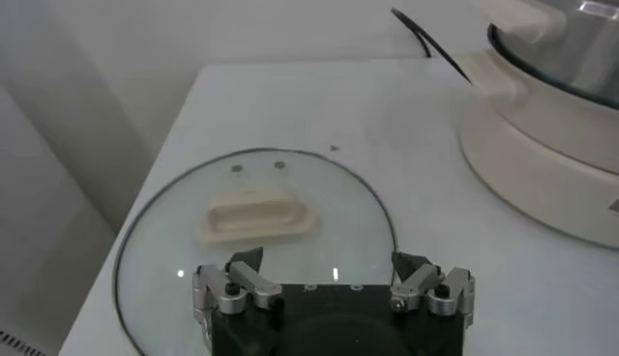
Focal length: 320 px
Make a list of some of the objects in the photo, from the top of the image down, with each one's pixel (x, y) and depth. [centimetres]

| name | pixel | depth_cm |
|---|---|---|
| glass pot lid | [572, 46] | 25.4 |
| cream electric cooker | [548, 145] | 30.1 |
| glass pot lid | [352, 241] | 33.1 |

